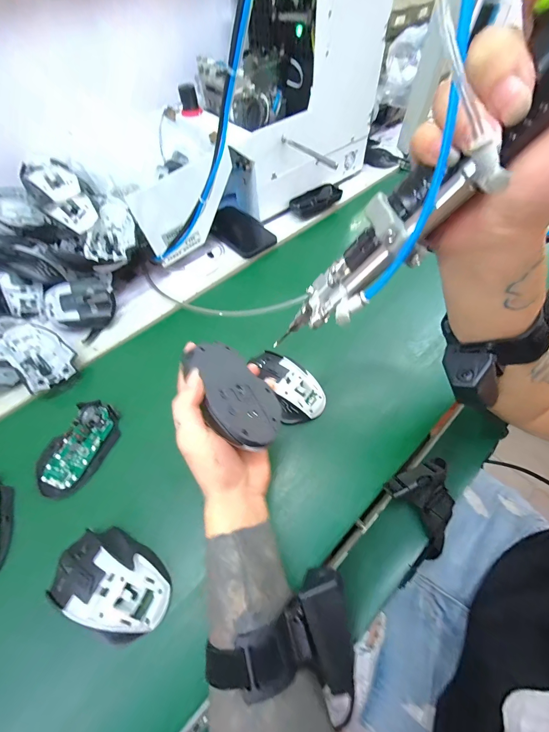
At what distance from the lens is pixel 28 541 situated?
319 millimetres

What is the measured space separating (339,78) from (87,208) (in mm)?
465

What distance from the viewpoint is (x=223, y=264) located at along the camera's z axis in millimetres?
525

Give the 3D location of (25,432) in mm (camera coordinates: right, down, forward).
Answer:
(-322, 86, 382)

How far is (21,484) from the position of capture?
351 millimetres

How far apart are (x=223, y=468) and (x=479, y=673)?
387mm

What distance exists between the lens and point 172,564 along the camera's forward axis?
0.313 metres

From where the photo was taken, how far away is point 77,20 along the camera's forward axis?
1.368 ft

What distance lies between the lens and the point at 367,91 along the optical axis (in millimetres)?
559

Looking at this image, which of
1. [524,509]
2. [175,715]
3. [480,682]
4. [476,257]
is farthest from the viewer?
[524,509]

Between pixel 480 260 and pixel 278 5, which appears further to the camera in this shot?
pixel 278 5

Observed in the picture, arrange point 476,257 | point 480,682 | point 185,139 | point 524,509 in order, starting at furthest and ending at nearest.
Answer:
point 185,139, point 524,509, point 480,682, point 476,257

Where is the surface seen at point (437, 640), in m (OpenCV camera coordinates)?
(0.190, 0.320, 0.343)

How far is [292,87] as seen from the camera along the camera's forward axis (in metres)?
0.514

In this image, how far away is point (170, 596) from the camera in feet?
0.956

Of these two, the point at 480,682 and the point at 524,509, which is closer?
the point at 480,682

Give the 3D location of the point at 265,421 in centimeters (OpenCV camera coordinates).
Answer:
(-0.8, 5.0, 26.6)

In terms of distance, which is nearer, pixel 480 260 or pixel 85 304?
pixel 480 260

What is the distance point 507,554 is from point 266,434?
359 mm

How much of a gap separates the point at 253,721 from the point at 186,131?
28.01 inches

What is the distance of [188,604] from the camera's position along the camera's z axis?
0.298 meters

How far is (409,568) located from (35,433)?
1.526 feet

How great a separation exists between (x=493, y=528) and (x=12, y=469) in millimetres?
635
